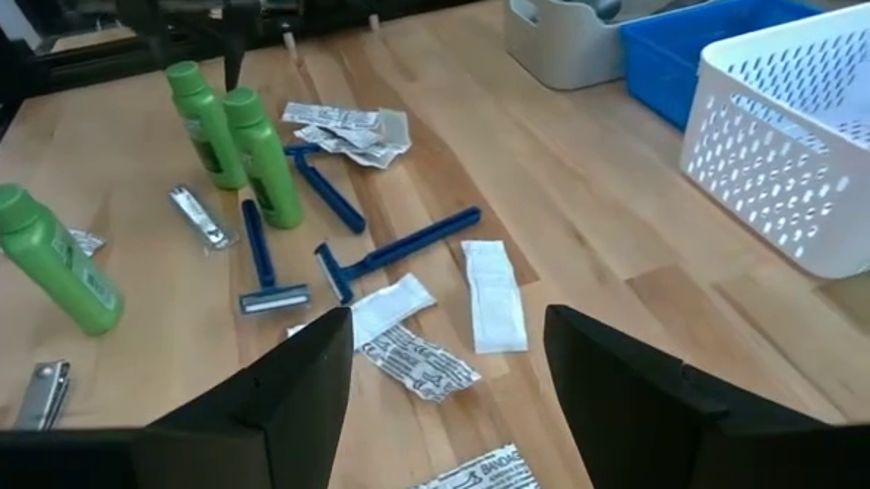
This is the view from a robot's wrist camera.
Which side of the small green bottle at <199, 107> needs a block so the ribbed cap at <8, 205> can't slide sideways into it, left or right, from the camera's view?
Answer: left
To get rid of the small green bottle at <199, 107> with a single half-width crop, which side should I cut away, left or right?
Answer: left
